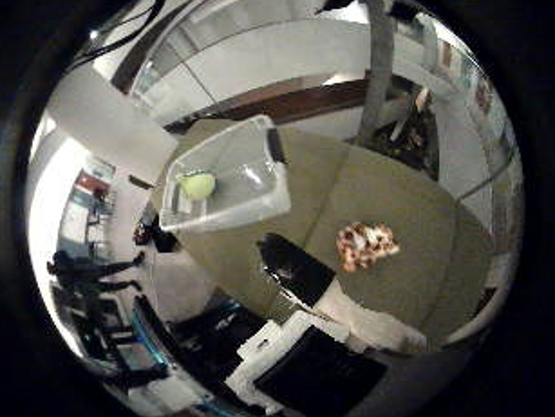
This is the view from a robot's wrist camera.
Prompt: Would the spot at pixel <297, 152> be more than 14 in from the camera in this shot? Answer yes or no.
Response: Yes.

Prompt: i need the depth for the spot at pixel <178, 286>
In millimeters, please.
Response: Estimated at 1058 mm.

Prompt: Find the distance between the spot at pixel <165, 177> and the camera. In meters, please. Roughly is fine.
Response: I'd say 0.78 m.

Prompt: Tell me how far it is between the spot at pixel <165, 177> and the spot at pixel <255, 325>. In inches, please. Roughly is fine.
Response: The distance is about 42 in.

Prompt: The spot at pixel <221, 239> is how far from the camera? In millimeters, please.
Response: 514 mm.

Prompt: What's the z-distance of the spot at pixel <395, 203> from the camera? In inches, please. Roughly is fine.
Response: Around 15 in.

